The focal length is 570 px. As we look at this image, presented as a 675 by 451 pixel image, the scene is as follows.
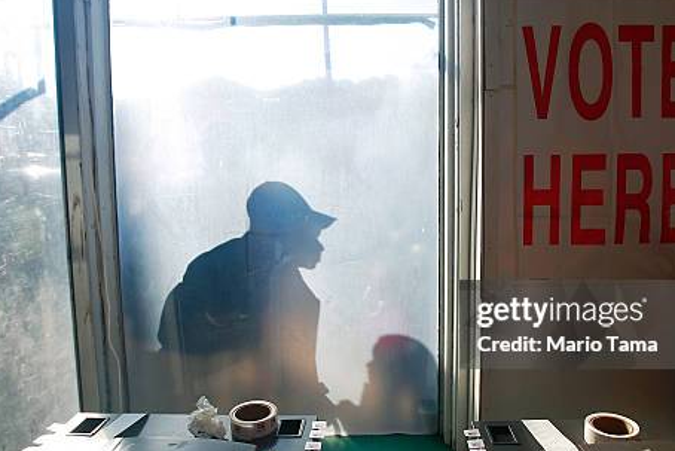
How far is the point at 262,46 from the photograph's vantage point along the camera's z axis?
5.51 feet

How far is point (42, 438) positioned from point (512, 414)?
1144 mm

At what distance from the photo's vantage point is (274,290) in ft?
5.79

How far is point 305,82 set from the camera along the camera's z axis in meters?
1.68

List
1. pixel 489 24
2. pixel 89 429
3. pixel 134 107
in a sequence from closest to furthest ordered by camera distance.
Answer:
1. pixel 89 429
2. pixel 489 24
3. pixel 134 107

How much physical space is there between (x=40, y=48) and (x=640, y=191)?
169 centimetres

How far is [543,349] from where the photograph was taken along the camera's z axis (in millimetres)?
1568

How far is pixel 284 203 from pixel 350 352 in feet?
1.62

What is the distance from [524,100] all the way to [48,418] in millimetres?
1604

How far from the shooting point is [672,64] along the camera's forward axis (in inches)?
57.4

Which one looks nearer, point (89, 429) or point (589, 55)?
point (89, 429)

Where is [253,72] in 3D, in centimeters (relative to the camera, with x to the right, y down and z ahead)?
(-24, -45, 169)

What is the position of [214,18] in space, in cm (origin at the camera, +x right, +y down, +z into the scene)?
(-35, -60, 168)

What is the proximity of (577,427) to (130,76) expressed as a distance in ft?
4.94

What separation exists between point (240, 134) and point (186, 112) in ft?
0.56

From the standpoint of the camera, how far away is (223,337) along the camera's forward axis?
1.79 m

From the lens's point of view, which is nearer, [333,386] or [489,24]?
[489,24]

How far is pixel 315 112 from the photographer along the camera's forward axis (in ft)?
5.55

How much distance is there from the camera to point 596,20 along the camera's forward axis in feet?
4.78

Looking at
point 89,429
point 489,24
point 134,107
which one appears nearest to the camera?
point 89,429

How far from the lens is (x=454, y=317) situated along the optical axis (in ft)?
5.44

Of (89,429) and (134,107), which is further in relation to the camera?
(134,107)

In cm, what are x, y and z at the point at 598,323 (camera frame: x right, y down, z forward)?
(73, 27, 155)
